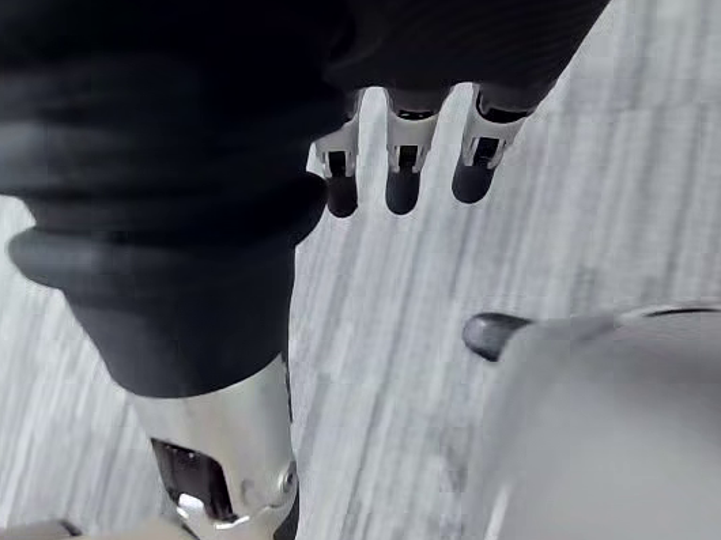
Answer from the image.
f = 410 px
Q: Please compare the spot at column 274, row 320 and the spot at column 431, row 453 and say which is nearer to the camera.
A: The spot at column 274, row 320
Q: Can you tell how far the spot at column 48, row 408 is from the camera? Measure in centimetres. Roughly is fine.
A: 109cm
Q: the depth at the spot at column 517, row 59? Measure in centimetres. Roughly is fine.
A: 7cm
Q: depth from camera for the spot at column 85, row 467
Measure in centimetres. Roughly is fine.
A: 94cm
Q: Need the farther of the spot at column 558, row 182 and the spot at column 282, row 433 from the camera.
A: The spot at column 558, row 182
Q: Not the pixel distance, the real one: how far is the spot at column 48, row 408 from the spot at column 431, row 453? Measure in centimetres. Roughly is fine.
A: 111cm
